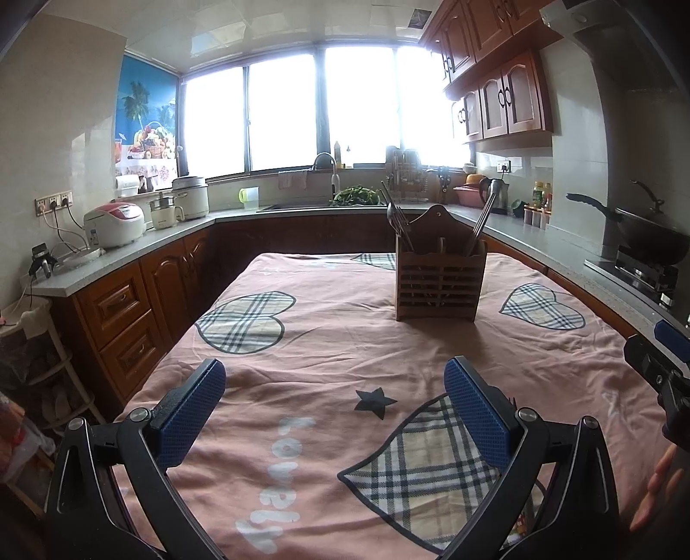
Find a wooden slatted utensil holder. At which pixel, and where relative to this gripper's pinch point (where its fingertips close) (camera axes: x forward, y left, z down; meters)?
(440, 280), offset (0.267, -0.172, -0.038)

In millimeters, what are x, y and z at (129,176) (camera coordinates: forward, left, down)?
(1297, 1362, -712)

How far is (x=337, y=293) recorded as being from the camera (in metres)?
0.54

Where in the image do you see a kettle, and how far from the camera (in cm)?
(501,199), 137.1 cm

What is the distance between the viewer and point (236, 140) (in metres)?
2.04

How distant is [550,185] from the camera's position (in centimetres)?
99.5

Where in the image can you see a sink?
(302, 206)

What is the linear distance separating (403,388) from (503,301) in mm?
334

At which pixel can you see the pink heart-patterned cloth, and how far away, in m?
(324, 345), 0.372 m

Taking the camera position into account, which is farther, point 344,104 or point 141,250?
point 344,104

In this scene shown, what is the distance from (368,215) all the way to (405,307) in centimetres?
114.7

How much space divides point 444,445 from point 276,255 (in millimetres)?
700

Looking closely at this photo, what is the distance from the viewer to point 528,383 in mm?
251

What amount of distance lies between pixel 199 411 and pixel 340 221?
148.8 centimetres

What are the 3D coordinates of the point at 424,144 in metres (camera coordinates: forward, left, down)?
(1.964, -0.793, -1.184)

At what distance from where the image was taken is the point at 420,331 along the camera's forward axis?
0.39 metres

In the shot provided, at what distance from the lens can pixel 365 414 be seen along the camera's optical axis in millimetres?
250

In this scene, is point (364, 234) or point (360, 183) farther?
point (360, 183)

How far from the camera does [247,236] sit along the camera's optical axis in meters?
1.58

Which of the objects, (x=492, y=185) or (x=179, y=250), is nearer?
(x=179, y=250)

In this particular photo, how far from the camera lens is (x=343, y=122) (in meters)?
1.96
